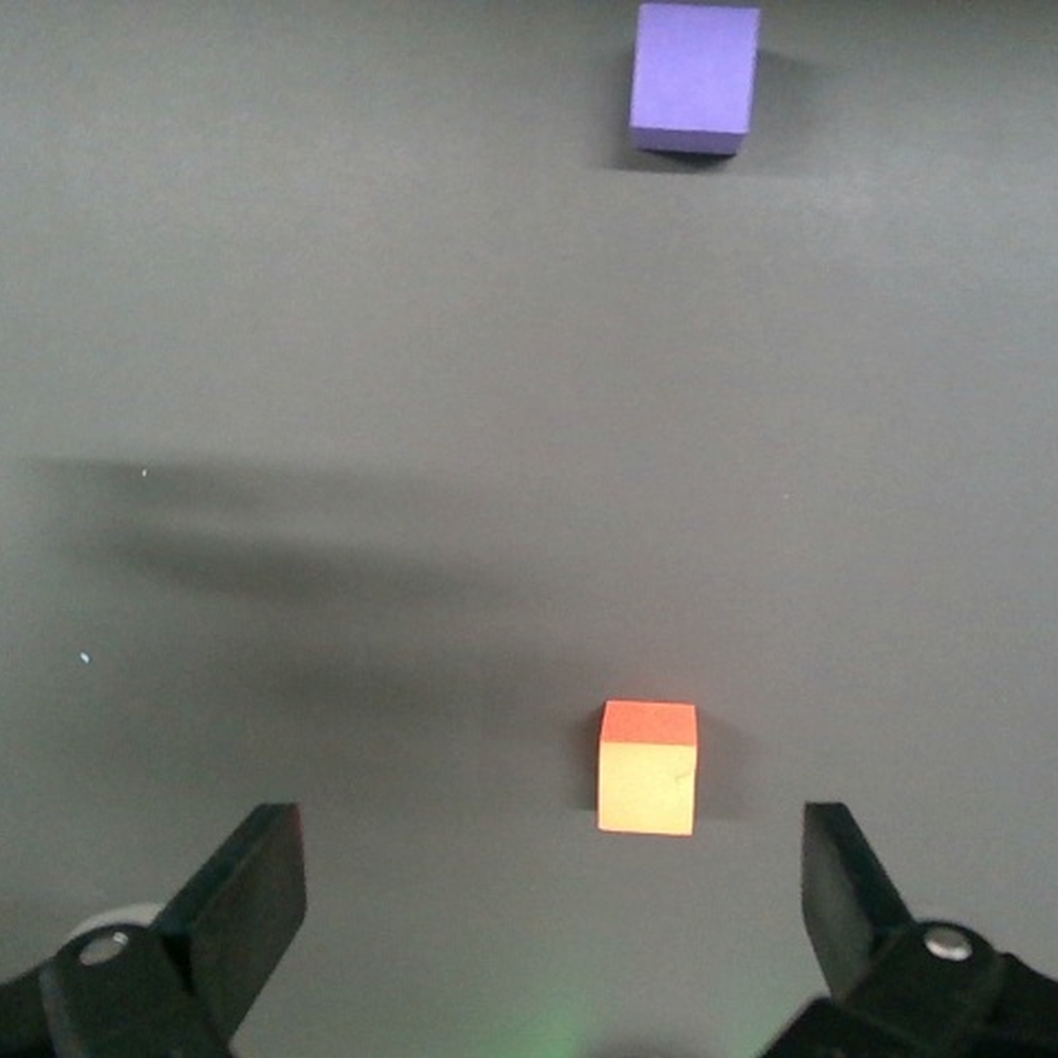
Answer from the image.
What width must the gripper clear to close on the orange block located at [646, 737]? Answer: 6.0 centimetres
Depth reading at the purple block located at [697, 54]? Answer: 44.3 centimetres
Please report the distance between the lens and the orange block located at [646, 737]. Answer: 54.6 centimetres
